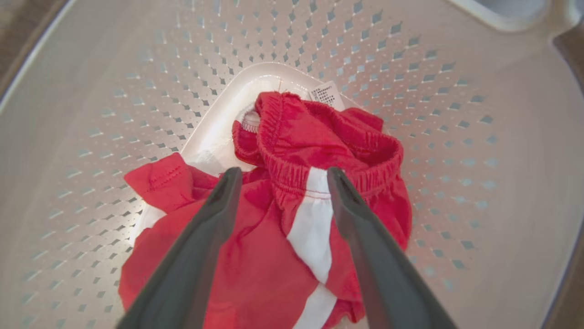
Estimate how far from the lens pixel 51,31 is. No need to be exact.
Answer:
Maybe 9 centimeters.
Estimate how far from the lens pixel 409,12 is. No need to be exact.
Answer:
Maybe 12 centimeters.
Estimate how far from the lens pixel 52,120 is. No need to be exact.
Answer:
Maybe 11 centimeters.
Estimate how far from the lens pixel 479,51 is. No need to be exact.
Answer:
Maybe 11 centimeters.
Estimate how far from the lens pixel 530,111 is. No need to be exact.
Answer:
Maybe 10 centimeters.
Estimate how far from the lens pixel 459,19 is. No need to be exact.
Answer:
Maybe 10 centimeters.
